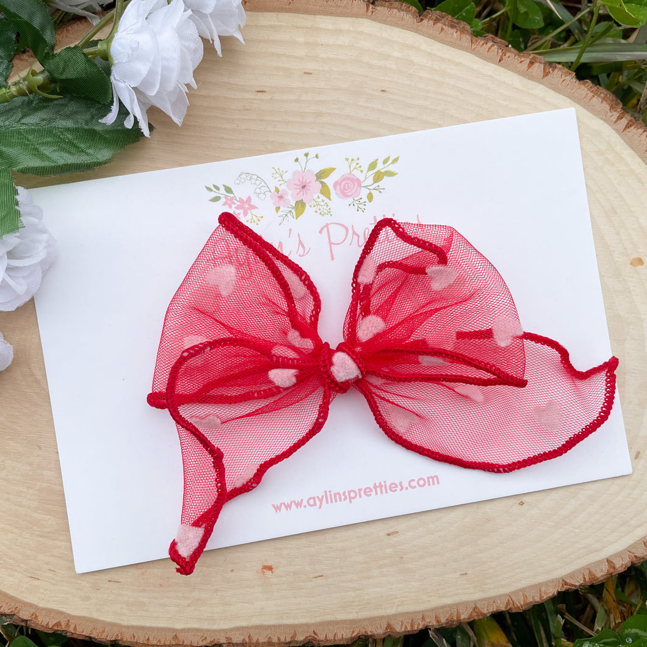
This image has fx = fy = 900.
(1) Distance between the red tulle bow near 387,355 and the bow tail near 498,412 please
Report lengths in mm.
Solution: 37 mm.
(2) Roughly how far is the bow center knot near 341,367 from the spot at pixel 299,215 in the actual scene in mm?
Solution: 46 mm.
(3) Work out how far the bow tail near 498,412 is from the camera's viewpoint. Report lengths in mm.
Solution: 251 mm.
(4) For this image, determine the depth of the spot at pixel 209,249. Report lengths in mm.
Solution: 244 mm.
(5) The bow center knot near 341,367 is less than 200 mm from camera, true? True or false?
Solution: False.
